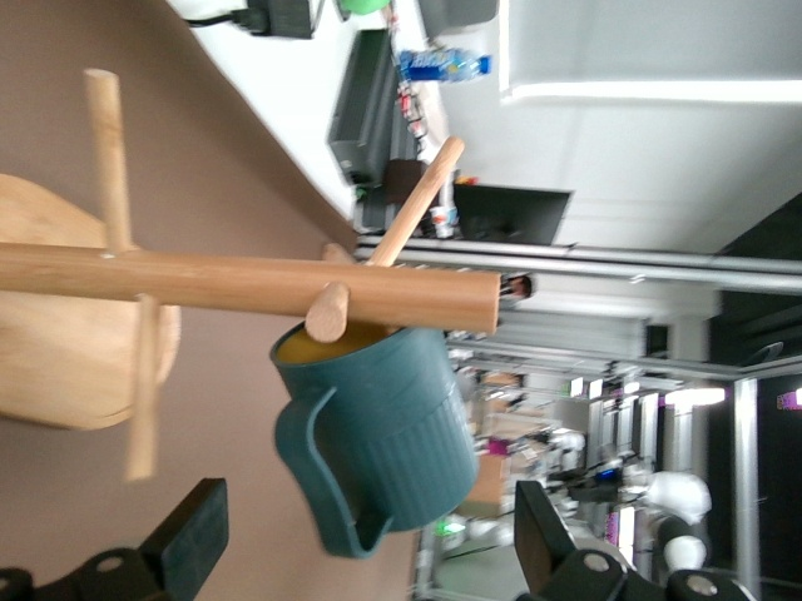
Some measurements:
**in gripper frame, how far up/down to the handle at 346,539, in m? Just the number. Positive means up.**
-0.033

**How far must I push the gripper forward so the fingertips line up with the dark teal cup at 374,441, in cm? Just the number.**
4.4

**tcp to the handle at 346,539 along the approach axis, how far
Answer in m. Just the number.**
0.025

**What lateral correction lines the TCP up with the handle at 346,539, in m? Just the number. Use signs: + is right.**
-0.013

